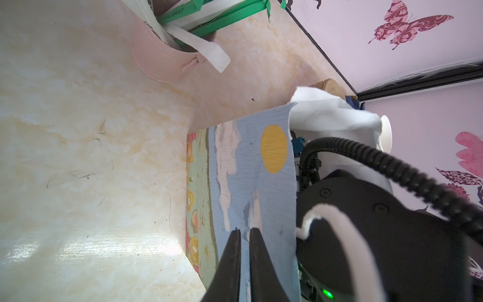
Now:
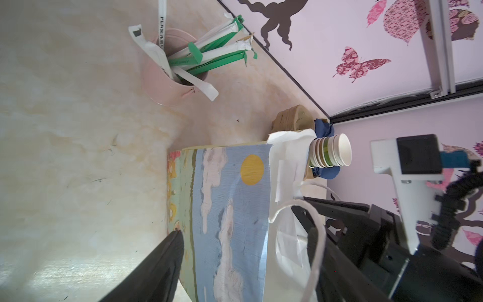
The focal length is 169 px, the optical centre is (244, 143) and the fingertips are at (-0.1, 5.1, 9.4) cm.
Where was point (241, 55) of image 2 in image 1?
[263, 5]
